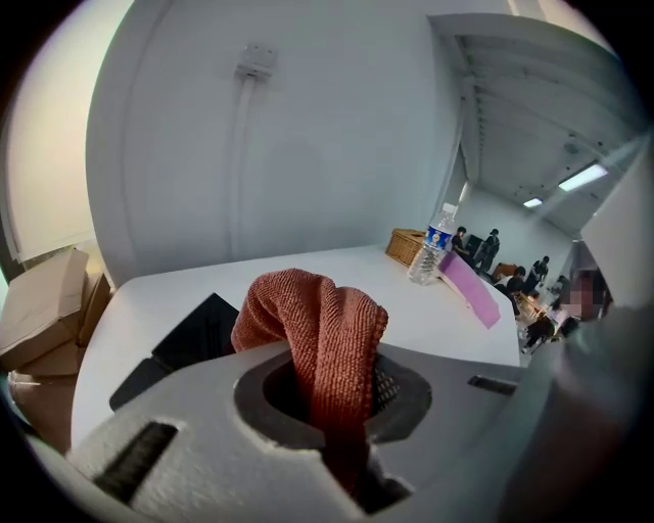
The distance between the camera and the spot at (x=326, y=343) comes out to 7 centimetres.
In camera coordinates, the bunched rust-red cloth at (x=313, y=328) has a depth of 8 centimetres.
The depth of the spot at (x=290, y=131) is 33 centimetres.
The spot at (x=341, y=134) has a depth from the camera of 42 centimetres.
distance from the spot at (x=298, y=204) to the bunched rust-red cloth at (x=313, y=328) is roughly 45 centimetres
From the viewpoint of this photo, the spot at (x=282, y=152) is 36 centimetres away.
